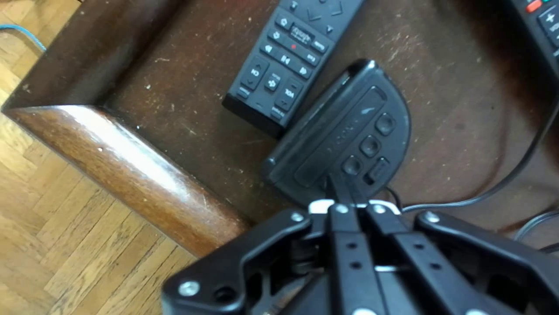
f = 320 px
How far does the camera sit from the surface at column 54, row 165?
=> Close to 88.7 centimeters.
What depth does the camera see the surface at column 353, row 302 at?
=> It's roughly 7.2 centimeters from the lens.
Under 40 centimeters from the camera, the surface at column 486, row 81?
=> yes
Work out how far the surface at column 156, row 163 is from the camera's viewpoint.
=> Around 20.7 centimeters.
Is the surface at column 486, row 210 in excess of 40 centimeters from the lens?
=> no
